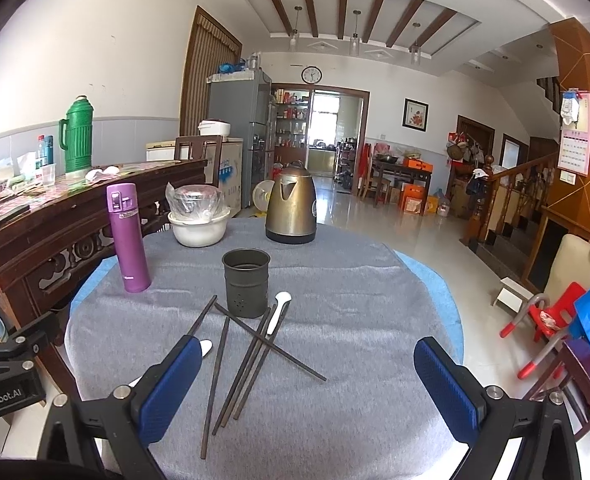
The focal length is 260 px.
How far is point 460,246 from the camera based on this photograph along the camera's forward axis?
274.2cm

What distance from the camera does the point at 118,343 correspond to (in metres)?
0.324

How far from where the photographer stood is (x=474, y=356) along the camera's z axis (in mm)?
1079

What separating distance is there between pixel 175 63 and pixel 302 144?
118.38 inches

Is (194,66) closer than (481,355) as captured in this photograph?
No

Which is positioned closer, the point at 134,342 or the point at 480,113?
the point at 134,342

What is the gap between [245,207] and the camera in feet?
10.422

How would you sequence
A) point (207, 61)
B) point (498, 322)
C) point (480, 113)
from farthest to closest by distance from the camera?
1. point (480, 113)
2. point (207, 61)
3. point (498, 322)

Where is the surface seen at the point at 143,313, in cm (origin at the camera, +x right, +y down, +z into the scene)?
(-28.5, 13.0, 40.3)

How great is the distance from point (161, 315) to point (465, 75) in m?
5.826

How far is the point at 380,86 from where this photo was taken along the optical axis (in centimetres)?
396.0

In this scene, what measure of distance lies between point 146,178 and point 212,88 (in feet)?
8.889

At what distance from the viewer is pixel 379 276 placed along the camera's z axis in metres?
0.605

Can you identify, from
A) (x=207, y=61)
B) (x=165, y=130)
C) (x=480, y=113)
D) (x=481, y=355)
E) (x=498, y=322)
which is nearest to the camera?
(x=481, y=355)

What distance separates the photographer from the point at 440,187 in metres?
4.425

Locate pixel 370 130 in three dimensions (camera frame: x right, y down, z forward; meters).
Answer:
(1.373, -2.070, 4.332)

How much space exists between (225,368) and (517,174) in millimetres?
3616

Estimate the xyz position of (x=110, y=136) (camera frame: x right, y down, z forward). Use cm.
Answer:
(-138.6, -80.9, 143.9)

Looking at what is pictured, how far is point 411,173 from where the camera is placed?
3926 mm

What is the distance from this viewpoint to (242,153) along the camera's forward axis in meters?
2.904

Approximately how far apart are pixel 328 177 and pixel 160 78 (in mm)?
3917

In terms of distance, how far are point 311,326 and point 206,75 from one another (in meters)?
3.346
